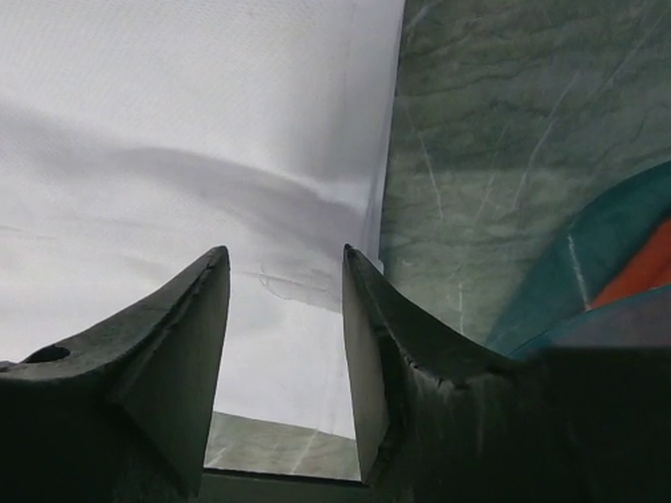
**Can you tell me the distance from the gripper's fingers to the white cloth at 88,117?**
It's 82 mm.

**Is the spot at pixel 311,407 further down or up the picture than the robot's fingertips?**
The spot at pixel 311,407 is further down in the picture.

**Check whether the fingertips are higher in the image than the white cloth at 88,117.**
No.

